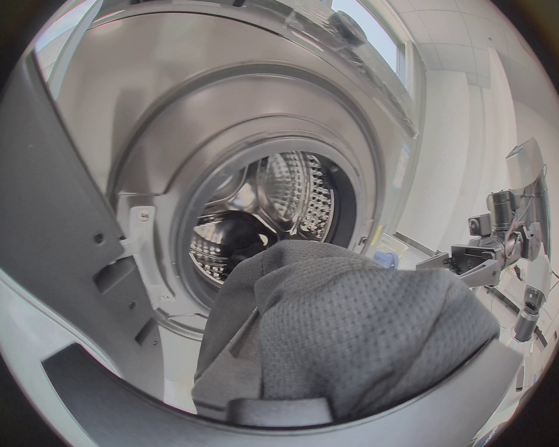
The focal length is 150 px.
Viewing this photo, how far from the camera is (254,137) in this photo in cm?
13.0

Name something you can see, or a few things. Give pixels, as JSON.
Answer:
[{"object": "black garment", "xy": [361, 344]}]

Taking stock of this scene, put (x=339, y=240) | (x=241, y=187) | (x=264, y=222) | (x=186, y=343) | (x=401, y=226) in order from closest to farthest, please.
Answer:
(x=186, y=343) < (x=339, y=240) < (x=241, y=187) < (x=264, y=222) < (x=401, y=226)

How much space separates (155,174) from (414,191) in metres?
2.64

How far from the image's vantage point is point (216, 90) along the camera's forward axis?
3.82 inches

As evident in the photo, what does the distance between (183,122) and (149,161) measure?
0.04 metres

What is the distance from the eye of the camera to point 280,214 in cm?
54.1

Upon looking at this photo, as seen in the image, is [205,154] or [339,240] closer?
[205,154]

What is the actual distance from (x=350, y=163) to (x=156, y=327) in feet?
1.04

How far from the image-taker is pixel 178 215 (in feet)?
0.42

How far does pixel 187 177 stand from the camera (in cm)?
11.9

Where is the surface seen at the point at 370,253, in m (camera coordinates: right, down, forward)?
(0.239, 0.079, 0.357)

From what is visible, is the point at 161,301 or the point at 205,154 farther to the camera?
the point at 161,301

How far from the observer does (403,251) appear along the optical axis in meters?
0.67

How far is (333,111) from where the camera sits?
6.14 inches

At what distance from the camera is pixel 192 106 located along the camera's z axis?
9.5 cm

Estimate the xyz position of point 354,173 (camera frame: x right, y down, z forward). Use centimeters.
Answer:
(11.5, -7.6, 21.0)

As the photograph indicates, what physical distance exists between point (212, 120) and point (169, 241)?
0.12 m
